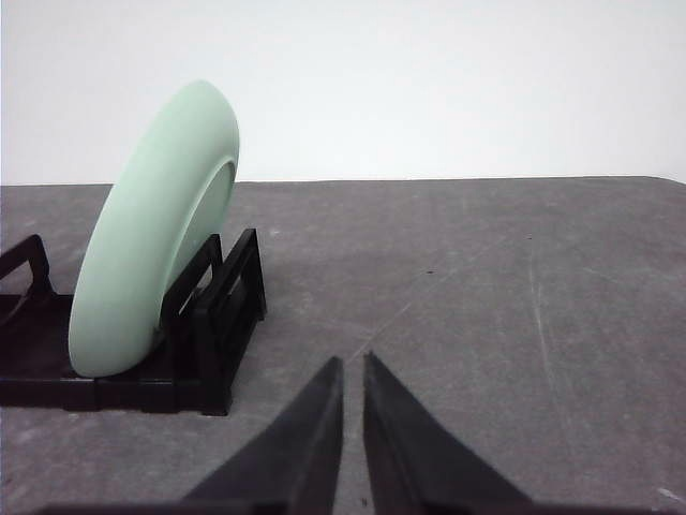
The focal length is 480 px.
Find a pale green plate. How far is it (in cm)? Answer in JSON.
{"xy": [167, 201], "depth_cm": 24.4}
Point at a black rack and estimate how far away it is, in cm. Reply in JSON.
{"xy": [208, 322], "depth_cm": 28.1}
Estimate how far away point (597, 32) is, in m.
0.651
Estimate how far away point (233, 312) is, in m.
0.334
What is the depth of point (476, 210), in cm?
61.3
